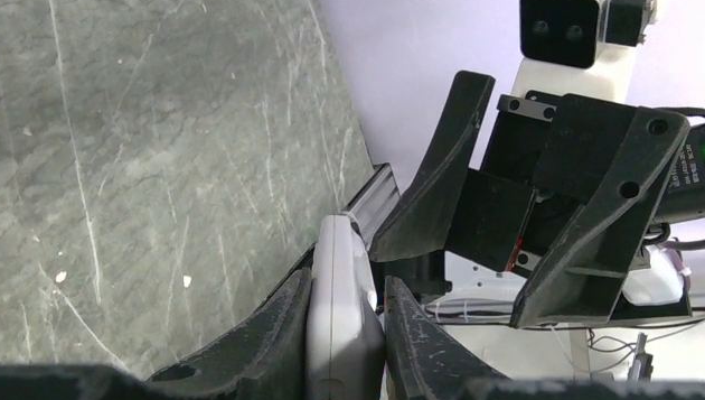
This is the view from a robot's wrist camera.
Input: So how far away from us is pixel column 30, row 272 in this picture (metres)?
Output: 0.303 metres
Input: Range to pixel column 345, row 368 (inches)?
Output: 4.5 inches
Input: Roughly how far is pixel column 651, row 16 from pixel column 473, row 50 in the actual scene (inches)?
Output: 19.2 inches
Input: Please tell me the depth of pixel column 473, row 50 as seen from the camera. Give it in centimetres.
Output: 71.1 centimetres
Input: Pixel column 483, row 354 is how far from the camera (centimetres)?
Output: 91.5 centimetres
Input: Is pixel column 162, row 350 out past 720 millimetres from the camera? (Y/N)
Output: N
